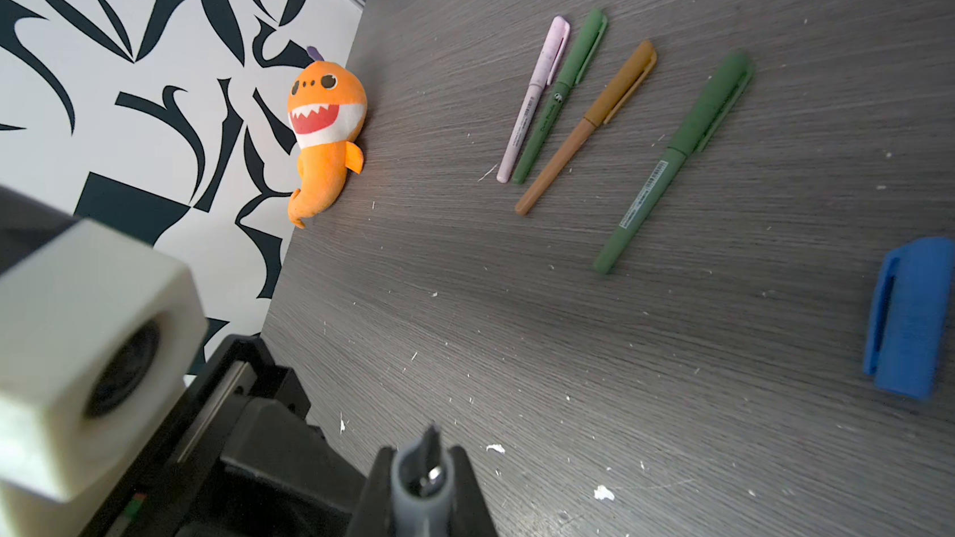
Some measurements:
Input: If the gripper is at the image centre, which way, left or right, must it move in the image to reach the orange-brown pen at (636,69)?
Output: right
Input: If the green pen at (727,83) were slid straight toward the white-pink pen at (561,28), would it move right or left across the image?
Output: left
Input: If a robot misplaced the white-pink pen at (561,28) onto the green pen at (727,83)'s location, which direction in the image fixes it, left or right?
Output: left
Input: Once the photo is flipped top to bottom, which side of the frame holds the orange-brown pen at (636,69), left or right?
Output: right
Input: If the white-pink pen at (561,28) is ranked as more distant from the camera than the green pen at (727,83), is that ranking wrong or correct?
Output: correct
Input: Suppose a leash fixed at the camera lets a toy go as far as the green pen at (727,83) at most. Could the toy get to the white-pink pen at (561,28)?
Output: no
